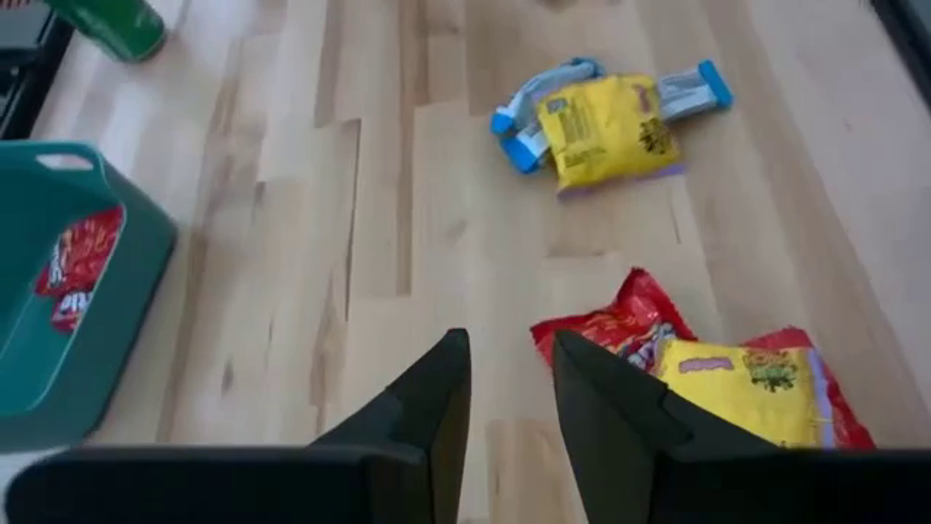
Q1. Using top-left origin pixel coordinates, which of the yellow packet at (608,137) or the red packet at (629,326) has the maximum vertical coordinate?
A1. The red packet.

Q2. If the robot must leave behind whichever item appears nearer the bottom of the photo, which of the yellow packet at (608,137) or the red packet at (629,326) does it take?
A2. The yellow packet.

